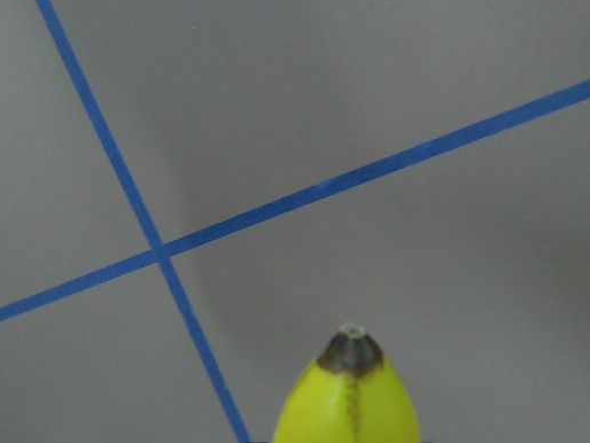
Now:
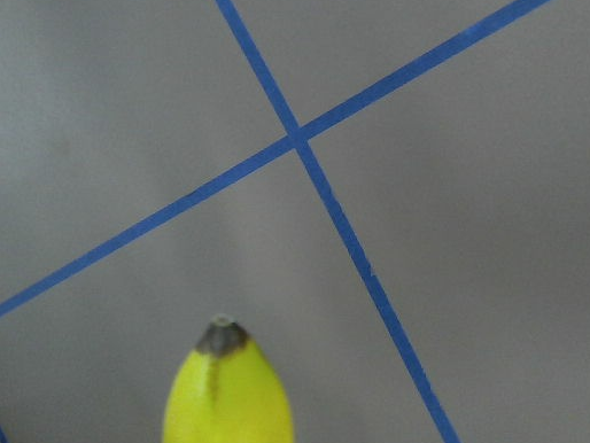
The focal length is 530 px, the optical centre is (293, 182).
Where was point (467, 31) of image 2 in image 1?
[322, 184]
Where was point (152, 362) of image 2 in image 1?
[8, 441]
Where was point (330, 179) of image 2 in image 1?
[189, 296]
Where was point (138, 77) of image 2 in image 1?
[2, 169]
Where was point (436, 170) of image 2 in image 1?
[286, 302]
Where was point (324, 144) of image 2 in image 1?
[185, 263]
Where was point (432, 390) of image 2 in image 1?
out of view
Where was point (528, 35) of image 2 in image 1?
[374, 197]
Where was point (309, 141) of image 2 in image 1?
[171, 258]
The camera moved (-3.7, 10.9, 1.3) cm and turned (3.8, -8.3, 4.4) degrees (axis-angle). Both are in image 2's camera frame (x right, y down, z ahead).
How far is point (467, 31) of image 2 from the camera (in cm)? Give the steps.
Match in image 1: (322, 184)
Lens distortion: small
Corrected for the turn = (322, 184) rotated by (-3.8, 8.3, -4.4) degrees = (402, 214)
Disparity in y = 214 - 31 = 183 px
Pixels from centre = 214 - 182 = 32 px
Depth = (focal length * move down - pixels from centre * move ahead) / disparity = (530 * 10.9 - 32 * 1.3) / 183 = (5777 - 41.6) / 183 = 5735.4 / 183 = 31.3 cm
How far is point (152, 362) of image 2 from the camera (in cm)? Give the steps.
Match in image 1: (8, 441)
Lens distortion: small
Corrected for the turn = (8, 441) rotated by (-3.8, 8.3, -4.4) degrees = (113, 486)
Disparity in y = 486 - 362 = 124 px
Pixels from centre = 486 - 182 = 304 px
Depth = (focal length * move down - pixels from centre * move ahead) / disparity = (530 * 10.9 - 304 * 1.3) / 124 = (5777 - 395.2) / 124 = 5381.8 / 124 = 43.4 cm
